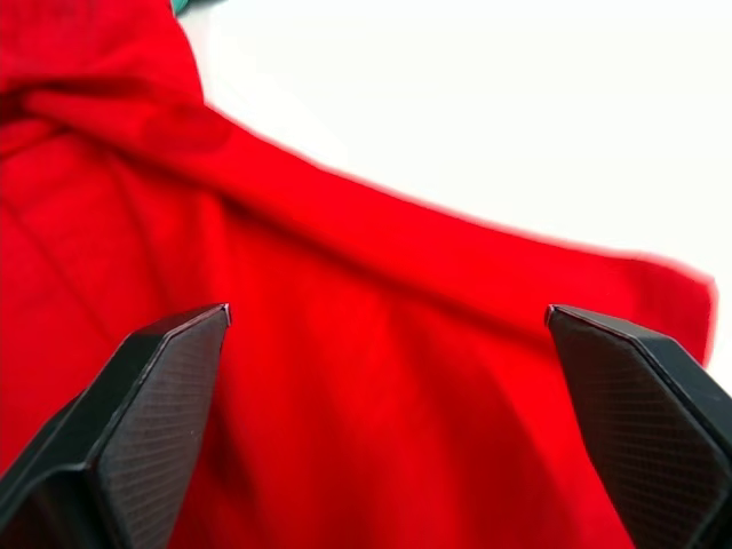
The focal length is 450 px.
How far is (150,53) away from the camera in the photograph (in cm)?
23.2

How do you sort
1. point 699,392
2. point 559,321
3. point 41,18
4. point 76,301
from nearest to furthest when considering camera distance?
point 699,392 < point 559,321 < point 76,301 < point 41,18

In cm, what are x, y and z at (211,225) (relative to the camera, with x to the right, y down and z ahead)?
(-6.1, -1.8, 17.6)

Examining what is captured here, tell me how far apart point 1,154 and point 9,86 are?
36 millimetres

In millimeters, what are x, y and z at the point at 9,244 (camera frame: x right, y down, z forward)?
(-146, -11, 180)

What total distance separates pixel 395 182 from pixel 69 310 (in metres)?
0.14

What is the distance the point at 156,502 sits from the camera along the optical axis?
0.07 meters

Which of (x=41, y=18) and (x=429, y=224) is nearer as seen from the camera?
(x=429, y=224)

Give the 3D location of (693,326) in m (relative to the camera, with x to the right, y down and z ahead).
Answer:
(0.098, 0.017, 0.132)

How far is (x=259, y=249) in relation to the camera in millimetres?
173

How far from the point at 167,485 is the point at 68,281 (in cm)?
13.7

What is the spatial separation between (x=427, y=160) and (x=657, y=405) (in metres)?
0.15

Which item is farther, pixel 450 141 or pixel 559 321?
pixel 450 141

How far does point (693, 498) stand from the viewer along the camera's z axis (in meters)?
0.06

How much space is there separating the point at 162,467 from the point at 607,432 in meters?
0.07

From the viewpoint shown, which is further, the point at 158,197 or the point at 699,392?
the point at 158,197

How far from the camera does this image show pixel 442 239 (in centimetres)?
16.2

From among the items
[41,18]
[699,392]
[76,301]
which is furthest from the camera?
[41,18]

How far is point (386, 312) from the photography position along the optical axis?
0.493ft

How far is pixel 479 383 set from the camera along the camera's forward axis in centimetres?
12.3

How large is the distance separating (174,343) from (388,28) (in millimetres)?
264

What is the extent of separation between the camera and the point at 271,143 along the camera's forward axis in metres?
0.20

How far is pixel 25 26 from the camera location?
0.771 feet
